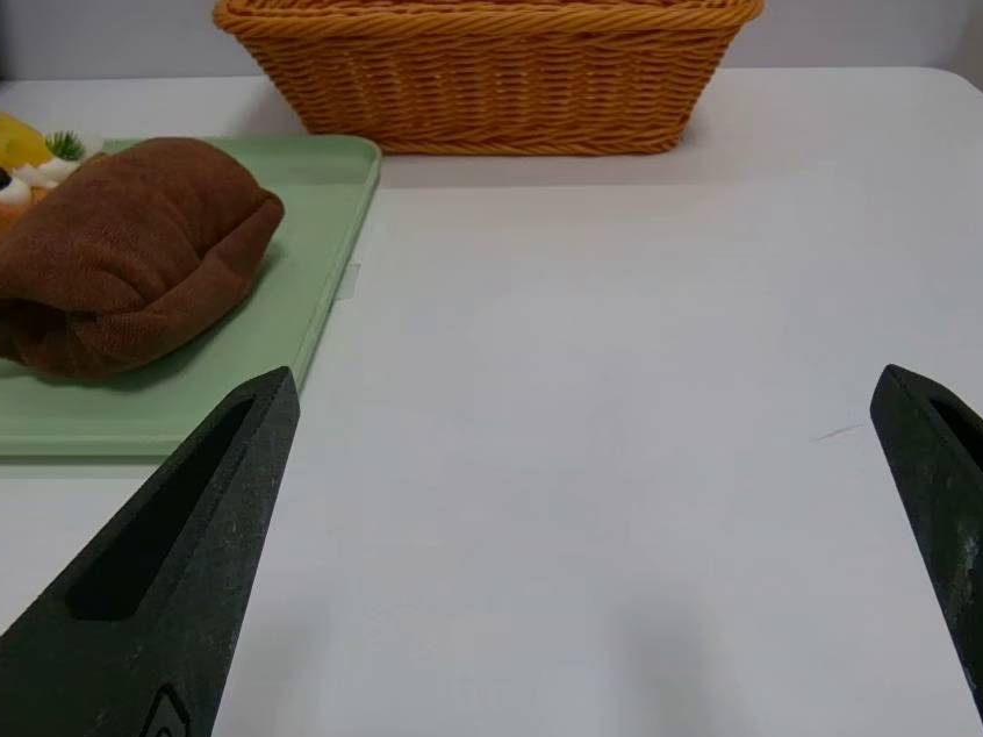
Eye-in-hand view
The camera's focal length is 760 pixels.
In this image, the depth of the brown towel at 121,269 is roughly 0.26 m.
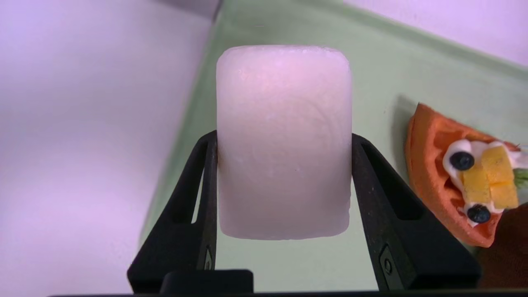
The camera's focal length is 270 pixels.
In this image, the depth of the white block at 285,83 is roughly 0.12 m.
